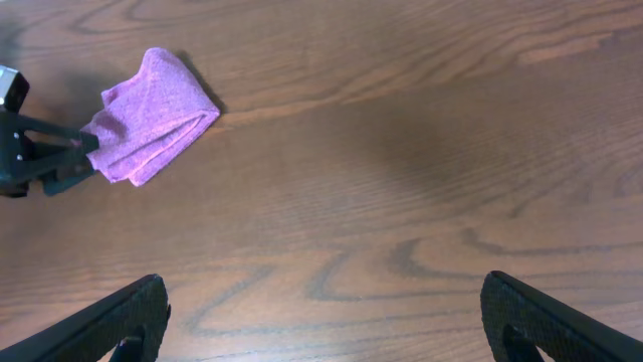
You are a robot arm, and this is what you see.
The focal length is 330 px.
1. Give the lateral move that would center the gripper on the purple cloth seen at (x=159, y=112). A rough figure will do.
I'd say 8 inches left.
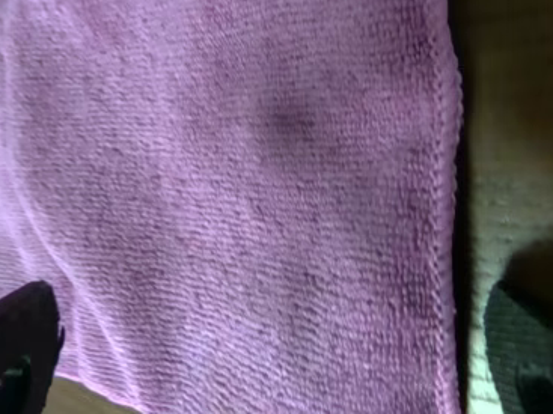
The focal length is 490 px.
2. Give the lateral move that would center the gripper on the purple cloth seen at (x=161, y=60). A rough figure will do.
I'd say 1 inch left.
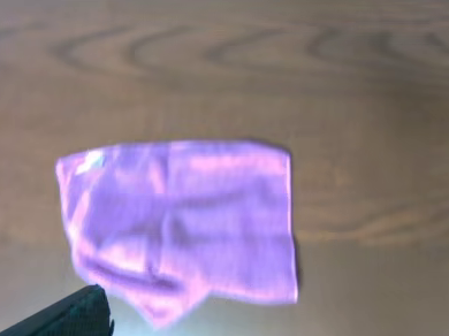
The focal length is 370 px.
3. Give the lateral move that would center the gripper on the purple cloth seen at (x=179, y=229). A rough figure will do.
I'd say 5 inches left.
